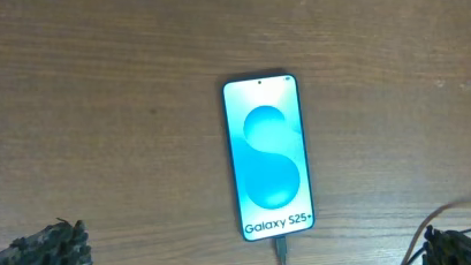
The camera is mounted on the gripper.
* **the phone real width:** 74 millimeters
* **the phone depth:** 363 millimeters
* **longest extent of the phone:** 157 millimeters
